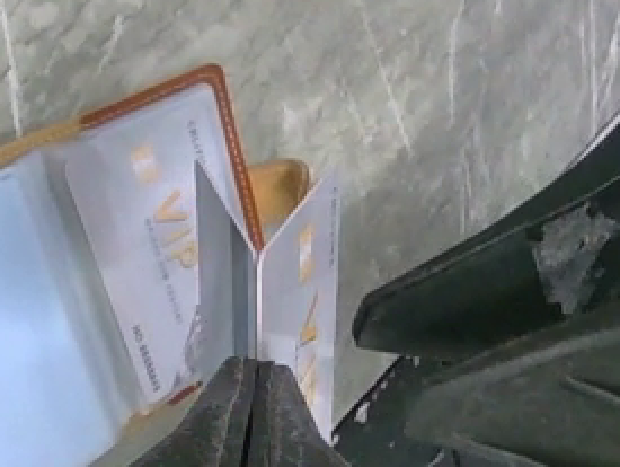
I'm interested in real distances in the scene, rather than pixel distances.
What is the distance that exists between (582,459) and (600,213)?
0.062 meters

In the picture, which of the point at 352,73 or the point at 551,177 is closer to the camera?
the point at 352,73

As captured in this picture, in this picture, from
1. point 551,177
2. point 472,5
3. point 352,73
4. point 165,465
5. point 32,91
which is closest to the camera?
point 165,465

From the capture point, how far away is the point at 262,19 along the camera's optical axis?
0.315m

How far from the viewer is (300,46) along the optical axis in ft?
1.087

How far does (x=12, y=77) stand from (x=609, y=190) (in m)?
0.164

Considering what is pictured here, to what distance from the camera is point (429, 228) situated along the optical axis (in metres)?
0.408

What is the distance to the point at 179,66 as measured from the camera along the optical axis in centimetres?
29.0

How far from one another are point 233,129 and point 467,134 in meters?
0.152

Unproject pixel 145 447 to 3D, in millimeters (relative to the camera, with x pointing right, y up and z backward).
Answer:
(-55, -72, -292)

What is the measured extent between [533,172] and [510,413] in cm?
29.9

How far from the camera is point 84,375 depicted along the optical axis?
265 mm

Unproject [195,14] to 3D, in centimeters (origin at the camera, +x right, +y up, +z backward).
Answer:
(-3.8, 7.2, -29.3)

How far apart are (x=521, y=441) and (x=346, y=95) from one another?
19.0 centimetres

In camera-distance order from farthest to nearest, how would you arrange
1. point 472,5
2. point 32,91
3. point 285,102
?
point 472,5 → point 285,102 → point 32,91

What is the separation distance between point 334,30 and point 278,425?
0.842 feet

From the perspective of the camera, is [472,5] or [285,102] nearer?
[285,102]

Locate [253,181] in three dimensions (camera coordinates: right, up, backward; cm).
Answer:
(-2.0, 1.8, -31.8)

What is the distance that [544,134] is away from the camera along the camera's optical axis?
476 millimetres

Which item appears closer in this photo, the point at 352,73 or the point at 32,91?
the point at 32,91

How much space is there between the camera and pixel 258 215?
0.319 meters

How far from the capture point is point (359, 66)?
0.357 m

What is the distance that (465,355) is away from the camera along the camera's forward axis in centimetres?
23.4
